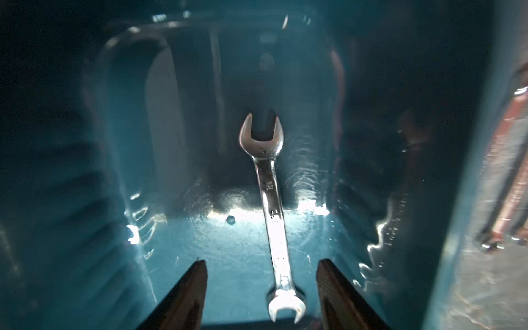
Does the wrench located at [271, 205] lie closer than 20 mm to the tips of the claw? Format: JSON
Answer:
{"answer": false}
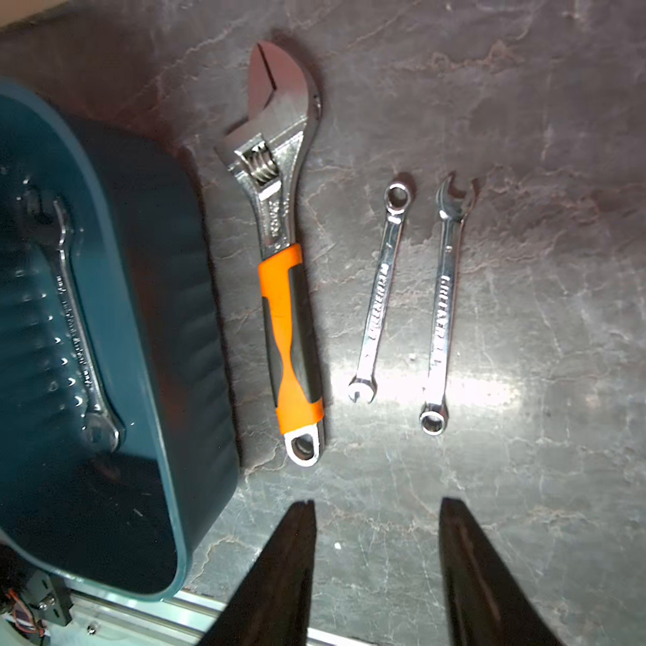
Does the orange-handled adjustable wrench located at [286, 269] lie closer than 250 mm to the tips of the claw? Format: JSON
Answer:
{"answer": true}
